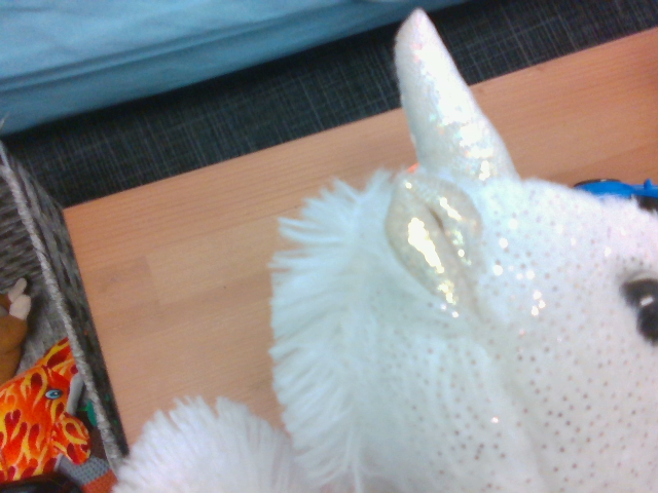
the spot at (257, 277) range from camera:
394 mm
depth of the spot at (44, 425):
643 mm
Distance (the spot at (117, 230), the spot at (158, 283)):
44 mm
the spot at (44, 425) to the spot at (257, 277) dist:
387 mm
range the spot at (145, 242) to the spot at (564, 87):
301 mm
